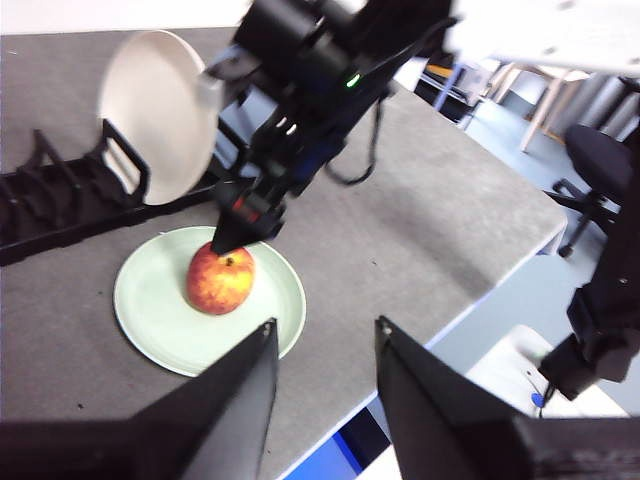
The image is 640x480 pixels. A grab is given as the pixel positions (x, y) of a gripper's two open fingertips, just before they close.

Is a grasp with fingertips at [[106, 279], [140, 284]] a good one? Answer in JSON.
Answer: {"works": true}

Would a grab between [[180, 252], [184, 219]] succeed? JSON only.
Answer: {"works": false, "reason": "blocked"}

